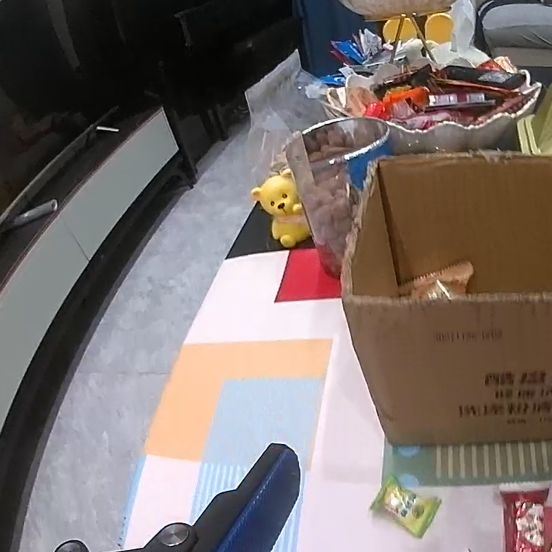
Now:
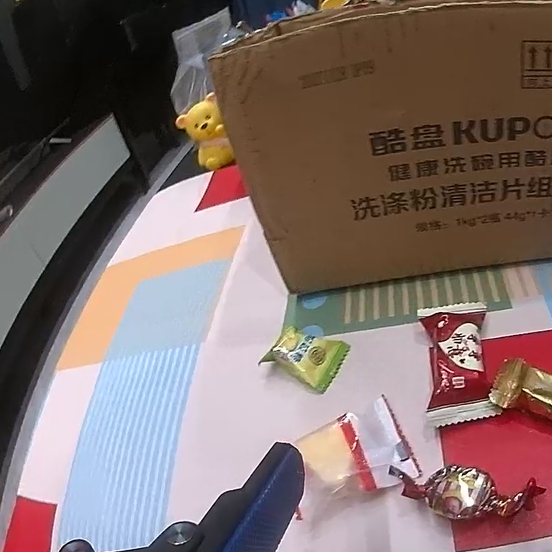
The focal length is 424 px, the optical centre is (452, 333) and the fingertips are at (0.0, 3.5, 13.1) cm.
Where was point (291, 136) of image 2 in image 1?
[419, 368]
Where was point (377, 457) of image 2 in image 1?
out of view
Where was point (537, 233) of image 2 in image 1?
out of view
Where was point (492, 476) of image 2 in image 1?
out of view
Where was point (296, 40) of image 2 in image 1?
[435, 309]
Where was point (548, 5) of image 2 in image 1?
out of view
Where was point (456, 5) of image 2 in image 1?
out of view
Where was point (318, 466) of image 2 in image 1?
out of view
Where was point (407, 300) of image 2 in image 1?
[487, 464]
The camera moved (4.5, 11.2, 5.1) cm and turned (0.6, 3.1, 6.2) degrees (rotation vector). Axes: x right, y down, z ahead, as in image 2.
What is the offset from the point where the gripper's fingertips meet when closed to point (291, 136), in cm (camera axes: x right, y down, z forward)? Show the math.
In image 1: (419, 368)
Lens distortion: too large to triangulate
Estimated depth ≈ 16.6 cm
Right of the camera ≈ -7.2 cm
Down from the camera ≈ -8.8 cm
From the fingertips = (right, down, depth) - fingertips = (-7.2, -8.8, 16.6) - (0.0, 3.5, 13.1) = (-7.2, -12.3, 3.5) cm
Between the fingers? no
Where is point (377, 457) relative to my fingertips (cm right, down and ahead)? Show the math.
In image 1: out of view, so can't triangulate
Estimated depth ≈ 17.3 cm
Right of the camera ≈ -3.2 cm
Down from the camera ≈ 5.3 cm
From the fingertips = (right, down, depth) - fingertips = (-3.2, 5.3, 17.3) - (0.0, 3.5, 13.1) = (-3.2, 1.8, 4.2) cm
Between the fingers? no
